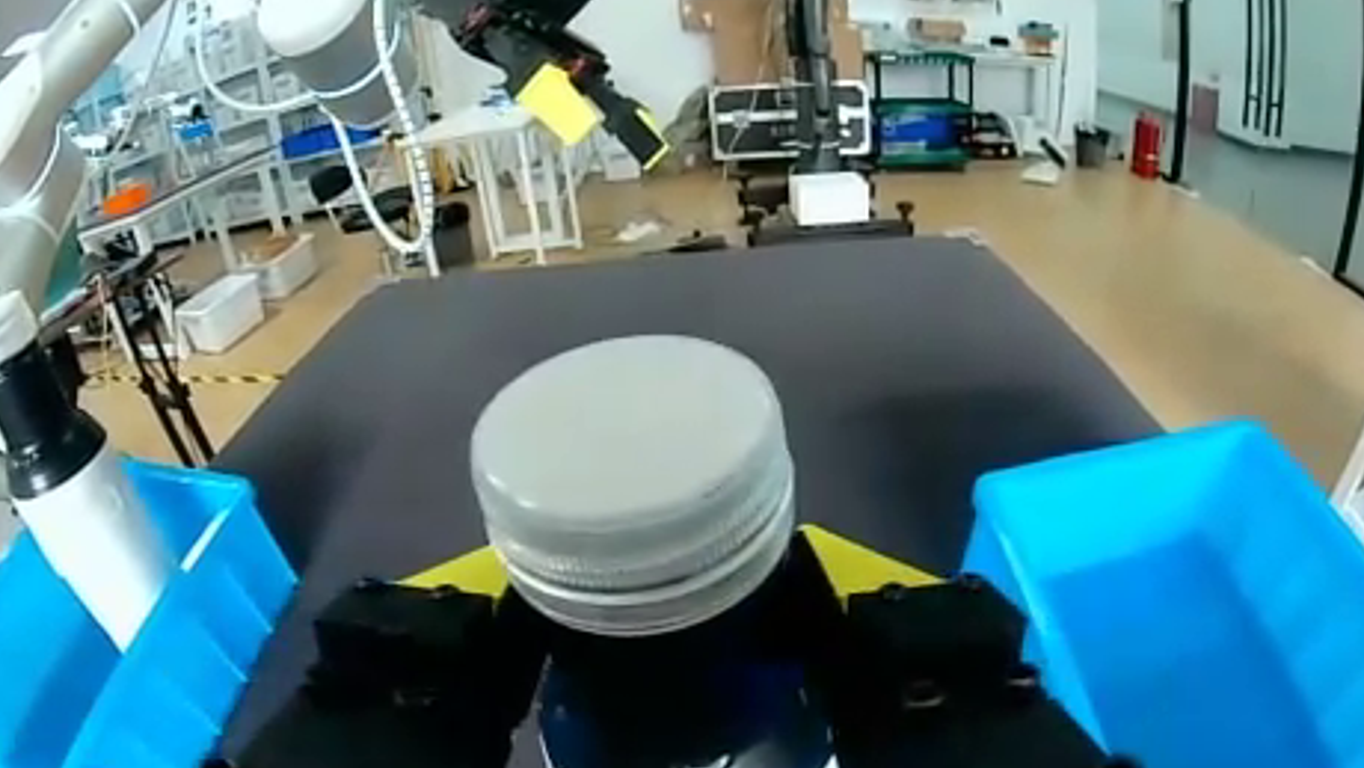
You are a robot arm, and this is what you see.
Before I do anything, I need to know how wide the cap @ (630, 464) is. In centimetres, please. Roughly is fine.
About 4 centimetres
